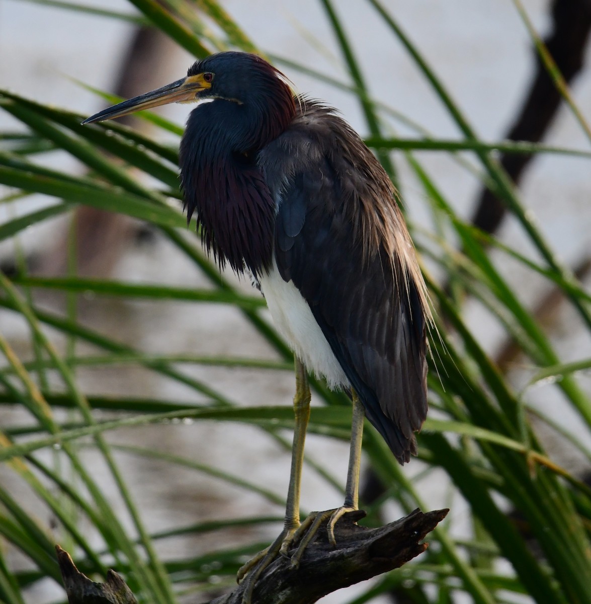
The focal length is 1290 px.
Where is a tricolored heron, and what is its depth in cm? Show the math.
Position in the image: (308, 250)
Edge pixels: (228, 52), (401, 462)
Apparent size = √((401 − 228)² + (462 − 52)²) = 445 px
Physical size ≈ 34.0 cm
Distance from the camera = focal length × physical size ÷ apparent size = 1290 × 34.0 ÷ 445 = 98.6 cm
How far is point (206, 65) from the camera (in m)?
0.995
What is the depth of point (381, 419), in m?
0.961
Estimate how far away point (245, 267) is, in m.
1.045
